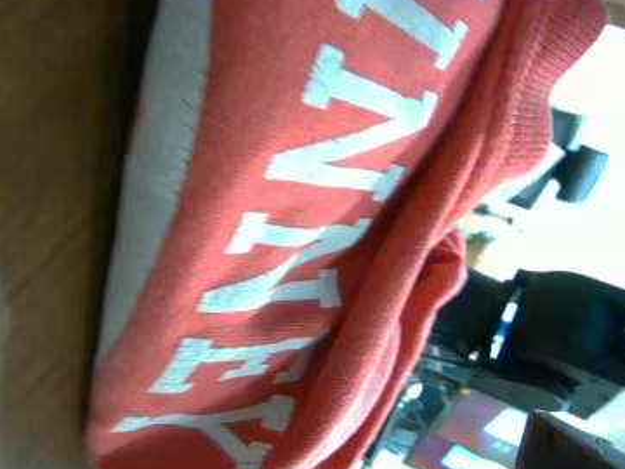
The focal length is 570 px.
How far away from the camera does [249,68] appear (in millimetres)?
72

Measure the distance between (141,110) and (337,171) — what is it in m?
0.034

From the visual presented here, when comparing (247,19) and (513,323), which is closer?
(247,19)

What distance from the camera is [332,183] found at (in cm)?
9.7

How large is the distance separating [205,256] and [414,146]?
0.150 ft

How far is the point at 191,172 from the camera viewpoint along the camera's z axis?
0.259 feet

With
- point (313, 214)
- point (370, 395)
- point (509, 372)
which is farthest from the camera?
point (509, 372)

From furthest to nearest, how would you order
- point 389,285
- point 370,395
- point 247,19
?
point 370,395
point 389,285
point 247,19

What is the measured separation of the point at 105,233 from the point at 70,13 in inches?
1.67

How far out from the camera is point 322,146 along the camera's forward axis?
0.289ft

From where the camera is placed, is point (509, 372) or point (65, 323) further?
point (509, 372)

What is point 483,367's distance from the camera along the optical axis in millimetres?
392

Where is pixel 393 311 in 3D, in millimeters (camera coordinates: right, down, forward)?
(17, 17, 123)

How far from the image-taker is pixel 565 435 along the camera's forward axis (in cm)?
8.7

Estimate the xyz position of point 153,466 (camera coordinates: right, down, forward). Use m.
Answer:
(-0.036, 0.053, 0.124)

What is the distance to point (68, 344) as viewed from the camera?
109 millimetres

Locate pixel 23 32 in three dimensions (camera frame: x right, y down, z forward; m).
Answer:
(-0.038, -0.027, 0.071)

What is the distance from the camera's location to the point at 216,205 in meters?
0.083

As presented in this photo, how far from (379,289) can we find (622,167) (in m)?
2.423

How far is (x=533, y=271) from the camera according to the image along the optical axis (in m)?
0.416

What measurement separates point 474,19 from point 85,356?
10.0cm

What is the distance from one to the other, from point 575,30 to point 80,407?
0.443 ft

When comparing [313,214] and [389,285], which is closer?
[313,214]
